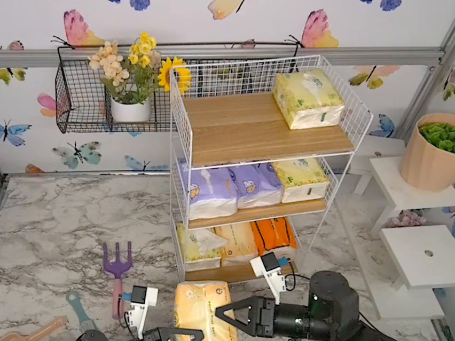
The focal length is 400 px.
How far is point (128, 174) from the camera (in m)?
1.276
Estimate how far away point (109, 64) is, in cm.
84.3
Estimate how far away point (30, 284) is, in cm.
100.0
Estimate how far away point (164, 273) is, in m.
1.023
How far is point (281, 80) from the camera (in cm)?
76.1
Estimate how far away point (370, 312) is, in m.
0.953
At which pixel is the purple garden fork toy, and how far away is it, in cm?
(118, 268), 102.6 cm
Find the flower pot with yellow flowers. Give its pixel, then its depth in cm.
(128, 77), 86.7 cm
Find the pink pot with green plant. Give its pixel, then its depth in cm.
(441, 147), 79.2 cm
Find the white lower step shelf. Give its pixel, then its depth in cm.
(425, 256), 86.3 cm
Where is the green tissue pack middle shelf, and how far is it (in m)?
(307, 180), 0.802 m
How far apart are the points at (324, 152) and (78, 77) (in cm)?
60.1
